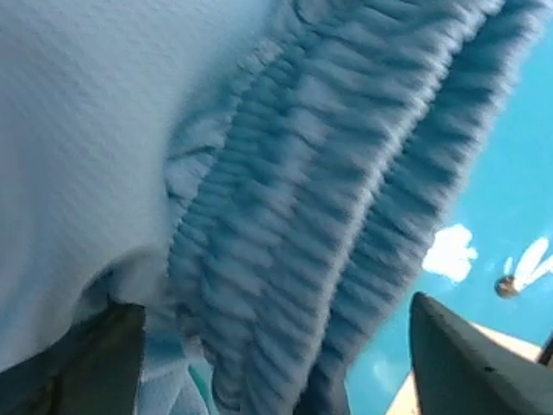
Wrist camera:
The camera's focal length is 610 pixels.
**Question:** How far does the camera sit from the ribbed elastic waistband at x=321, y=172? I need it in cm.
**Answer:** About 11.5 cm.

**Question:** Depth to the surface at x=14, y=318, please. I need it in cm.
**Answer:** About 11.7 cm.

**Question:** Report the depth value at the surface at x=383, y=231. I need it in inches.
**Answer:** About 4.6 in.

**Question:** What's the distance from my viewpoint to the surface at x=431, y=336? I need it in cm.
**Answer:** About 12.3 cm.

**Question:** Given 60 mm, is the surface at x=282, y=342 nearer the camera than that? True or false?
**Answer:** False.

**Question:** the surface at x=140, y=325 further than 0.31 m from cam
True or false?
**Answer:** False.

